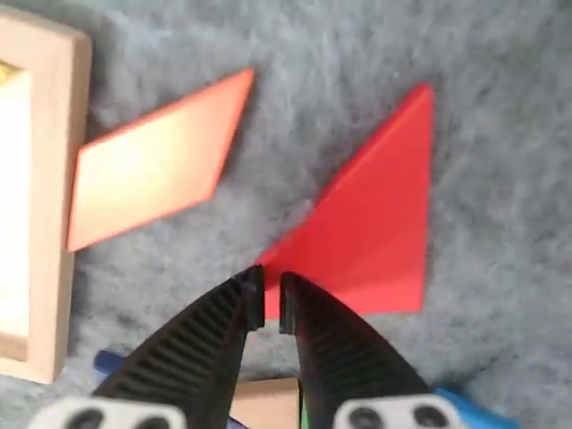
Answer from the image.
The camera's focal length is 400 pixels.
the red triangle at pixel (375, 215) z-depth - 11.4 centimeters
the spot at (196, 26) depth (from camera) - 9.6 centimeters
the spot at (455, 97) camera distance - 10.2 centimeters
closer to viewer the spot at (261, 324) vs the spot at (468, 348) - the spot at (261, 324)
